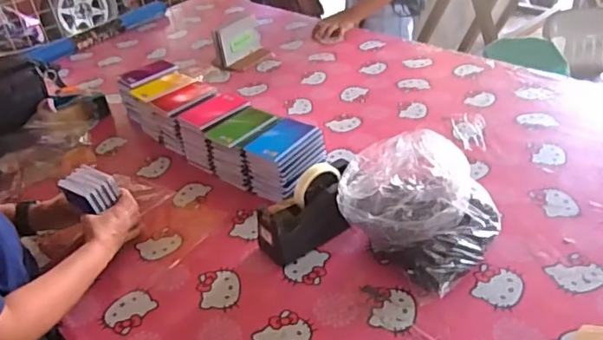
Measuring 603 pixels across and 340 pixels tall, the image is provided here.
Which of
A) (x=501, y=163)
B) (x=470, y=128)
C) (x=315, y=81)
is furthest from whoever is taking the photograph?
(x=315, y=81)

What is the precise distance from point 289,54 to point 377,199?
3.375 ft

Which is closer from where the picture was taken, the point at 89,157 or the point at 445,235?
the point at 445,235

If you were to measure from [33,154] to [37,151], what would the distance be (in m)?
0.021

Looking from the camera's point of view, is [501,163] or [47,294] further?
[501,163]

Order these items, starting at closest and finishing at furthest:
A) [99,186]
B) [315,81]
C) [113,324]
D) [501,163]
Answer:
[113,324] → [99,186] → [501,163] → [315,81]

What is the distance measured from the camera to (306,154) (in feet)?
3.574

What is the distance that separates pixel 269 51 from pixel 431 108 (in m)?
0.657

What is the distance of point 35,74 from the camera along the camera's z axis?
1.560m

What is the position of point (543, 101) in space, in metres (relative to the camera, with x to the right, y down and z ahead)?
(0.594, -0.167, 1.350)

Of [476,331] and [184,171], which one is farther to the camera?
[184,171]

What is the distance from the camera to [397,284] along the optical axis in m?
0.887

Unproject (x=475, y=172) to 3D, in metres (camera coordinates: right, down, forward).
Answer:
(0.358, 0.004, 1.135)

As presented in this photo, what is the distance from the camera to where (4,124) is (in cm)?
149.4

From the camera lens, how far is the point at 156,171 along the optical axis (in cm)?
125.6

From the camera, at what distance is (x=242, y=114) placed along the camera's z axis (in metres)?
1.196

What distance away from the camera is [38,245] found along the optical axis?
1.105 meters

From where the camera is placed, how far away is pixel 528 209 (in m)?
1.019

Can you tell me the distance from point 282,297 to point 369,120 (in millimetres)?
608

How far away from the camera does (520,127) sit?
1288 millimetres

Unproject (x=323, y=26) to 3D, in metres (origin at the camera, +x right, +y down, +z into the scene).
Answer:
(0.078, -0.505, 1.940)

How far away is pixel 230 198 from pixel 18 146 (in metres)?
0.745

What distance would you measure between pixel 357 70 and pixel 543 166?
662 millimetres
